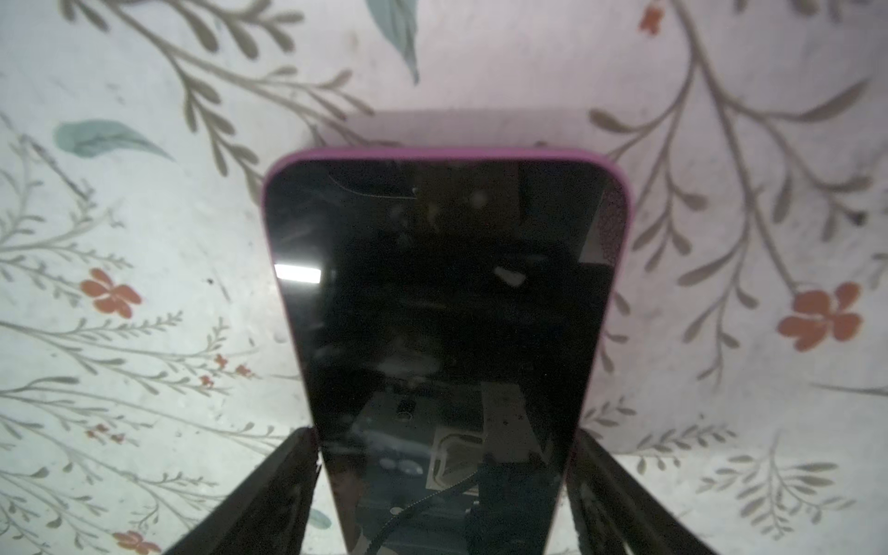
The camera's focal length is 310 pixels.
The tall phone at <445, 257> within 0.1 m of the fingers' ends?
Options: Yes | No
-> Yes
